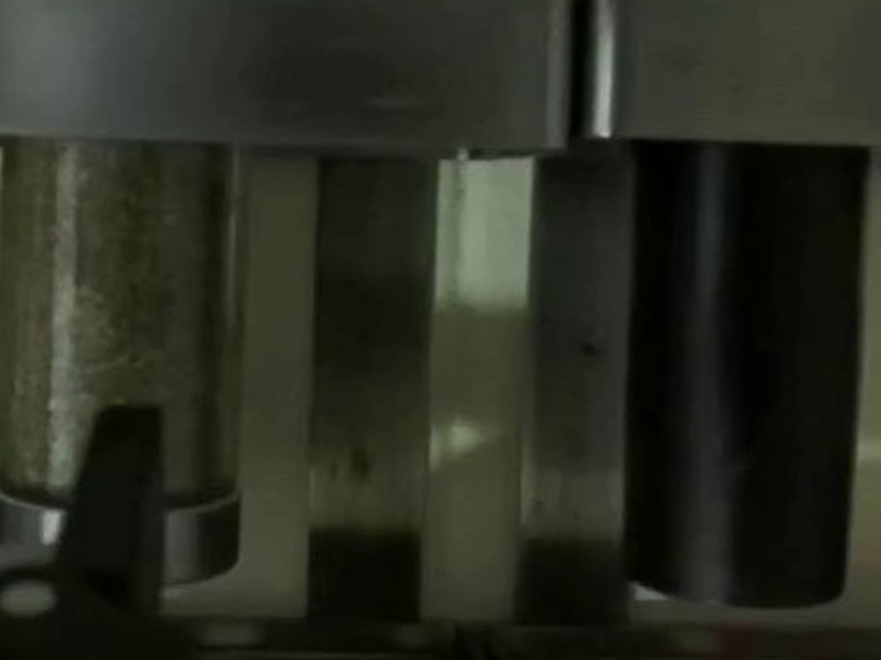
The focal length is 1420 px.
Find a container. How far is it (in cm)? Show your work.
Pixel: (119, 208)
Edges: (4, 360), (233, 365)
Apparent size = √((233 - 4)² + (365 - 360)²) = 229 px
Physical size ≈ 4.0 cm
Depth = focal length × physical size / apparent size = 1420 × 4.0 / 229 = 24.8 cm
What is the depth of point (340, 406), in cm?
31.1
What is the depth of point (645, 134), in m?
0.22
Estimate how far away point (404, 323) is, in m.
0.31
